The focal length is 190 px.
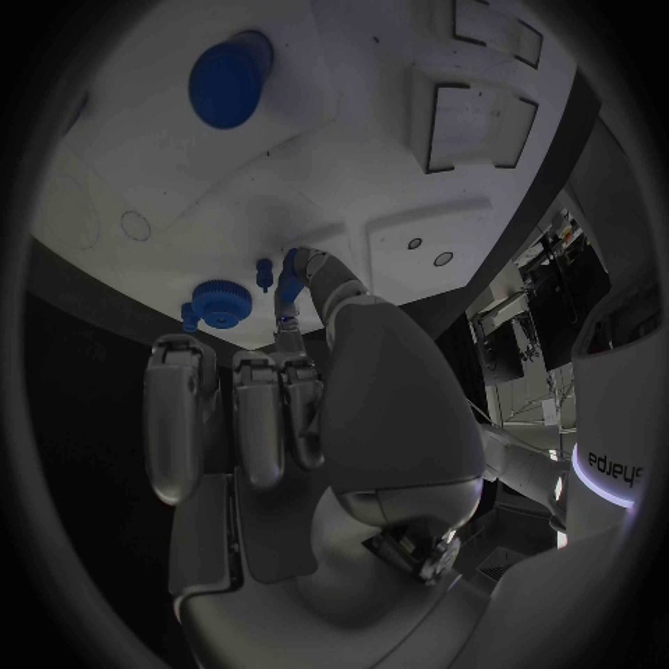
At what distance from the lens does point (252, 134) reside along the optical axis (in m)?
0.060

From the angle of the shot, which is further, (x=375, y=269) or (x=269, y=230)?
(x=375, y=269)

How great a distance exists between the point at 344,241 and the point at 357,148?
0.059m

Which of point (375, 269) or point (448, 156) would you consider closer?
point (448, 156)

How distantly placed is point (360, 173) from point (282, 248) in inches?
2.90

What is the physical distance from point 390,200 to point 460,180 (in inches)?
2.15

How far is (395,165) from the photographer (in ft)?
0.289

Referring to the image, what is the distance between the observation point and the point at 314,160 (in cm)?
8.3

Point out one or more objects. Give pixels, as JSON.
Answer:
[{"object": "small blue peg", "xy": [290, 278]}]

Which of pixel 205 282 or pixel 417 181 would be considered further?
pixel 205 282

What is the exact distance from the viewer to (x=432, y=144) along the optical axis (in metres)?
0.062

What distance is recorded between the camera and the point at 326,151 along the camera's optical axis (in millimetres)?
78

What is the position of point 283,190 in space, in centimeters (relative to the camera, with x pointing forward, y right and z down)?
(9.6, -2.6, -6.6)

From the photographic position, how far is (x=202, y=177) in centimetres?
7.0

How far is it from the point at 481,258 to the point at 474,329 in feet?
4.649

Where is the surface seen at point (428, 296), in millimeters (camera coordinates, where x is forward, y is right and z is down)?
(252, 146, -43)

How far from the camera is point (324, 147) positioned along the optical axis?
2.98 inches

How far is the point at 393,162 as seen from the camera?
0.086m
